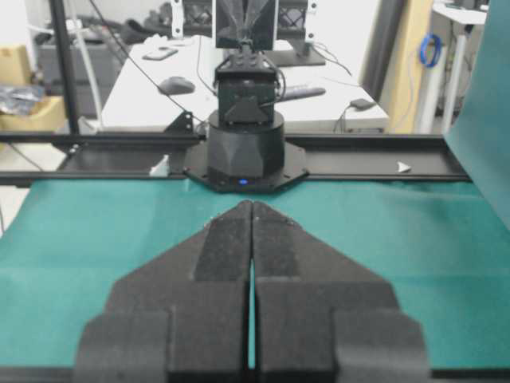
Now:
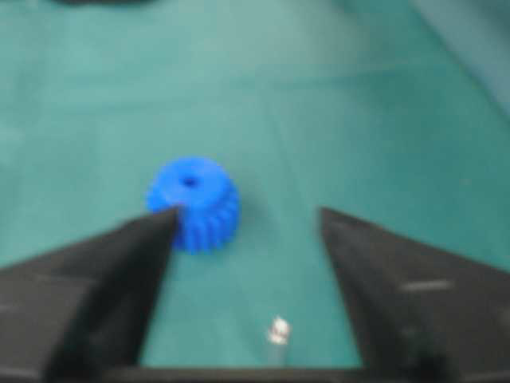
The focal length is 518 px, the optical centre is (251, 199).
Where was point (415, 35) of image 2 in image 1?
[503, 251]
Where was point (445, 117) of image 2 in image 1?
out of view
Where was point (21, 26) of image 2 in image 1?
[179, 208]
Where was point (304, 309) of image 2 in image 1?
out of view
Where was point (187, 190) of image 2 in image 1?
hidden
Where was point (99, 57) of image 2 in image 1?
hidden
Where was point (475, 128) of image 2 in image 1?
out of view
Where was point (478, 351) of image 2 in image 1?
on the gripper
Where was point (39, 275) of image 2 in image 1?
on the gripper
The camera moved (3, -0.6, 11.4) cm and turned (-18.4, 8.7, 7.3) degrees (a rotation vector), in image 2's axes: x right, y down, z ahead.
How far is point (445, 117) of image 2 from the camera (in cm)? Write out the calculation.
Same point in image 1: out of view, so can't triangulate
Depth by eye ≈ 48.3 cm
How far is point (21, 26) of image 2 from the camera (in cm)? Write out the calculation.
Same point in image 1: (179, 208)
Lens distortion: small
With the camera's turn undone = (179, 208) rotated by (18.4, -8.7, -7.3) degrees = (81, 50)
Parallax in x = 81 - 21 = 60 px
Pixels from centre = 81 - 251 = -170 px
Depth = (focal length × move right - pixels from centre × move ahead) / parallax = (518 × 3 - (-170) × 11.4) / 60 = (1554 - (-1938)) / 60 = 3492 / 60 = 58.2 cm
